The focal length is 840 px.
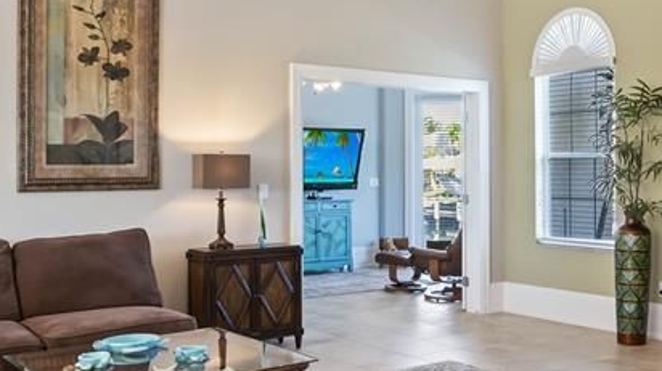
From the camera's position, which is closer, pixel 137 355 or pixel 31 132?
pixel 137 355

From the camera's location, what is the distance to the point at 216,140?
20.3ft

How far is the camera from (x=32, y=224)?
550cm

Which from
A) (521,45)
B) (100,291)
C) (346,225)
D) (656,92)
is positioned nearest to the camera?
(100,291)

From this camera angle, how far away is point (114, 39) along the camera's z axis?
5.76 m

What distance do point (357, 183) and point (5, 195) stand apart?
6162 mm

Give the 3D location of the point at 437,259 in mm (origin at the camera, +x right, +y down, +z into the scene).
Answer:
(1172, 800, 8946)

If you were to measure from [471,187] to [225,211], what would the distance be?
2.46m

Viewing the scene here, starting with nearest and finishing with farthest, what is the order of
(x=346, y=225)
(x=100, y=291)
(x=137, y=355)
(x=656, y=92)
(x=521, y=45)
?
1. (x=137, y=355)
2. (x=100, y=291)
3. (x=656, y=92)
4. (x=521, y=45)
5. (x=346, y=225)

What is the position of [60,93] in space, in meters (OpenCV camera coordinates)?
(-1.69, -0.58, 5.58)

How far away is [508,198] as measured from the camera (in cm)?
759

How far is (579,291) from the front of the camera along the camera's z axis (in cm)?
687

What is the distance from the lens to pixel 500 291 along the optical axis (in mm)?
7604

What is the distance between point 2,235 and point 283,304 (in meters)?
1.88

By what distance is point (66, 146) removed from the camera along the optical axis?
5594mm

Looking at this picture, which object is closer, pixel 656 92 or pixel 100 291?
pixel 100 291

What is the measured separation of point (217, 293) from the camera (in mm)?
5806

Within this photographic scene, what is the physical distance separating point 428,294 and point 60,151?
4.37 metres

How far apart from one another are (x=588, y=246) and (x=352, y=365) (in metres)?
2.44

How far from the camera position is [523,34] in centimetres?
745

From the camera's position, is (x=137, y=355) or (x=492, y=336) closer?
(x=137, y=355)

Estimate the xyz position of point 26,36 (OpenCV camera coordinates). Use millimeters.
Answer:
(-1854, -922, 5470)

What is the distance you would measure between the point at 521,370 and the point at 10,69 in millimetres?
3706
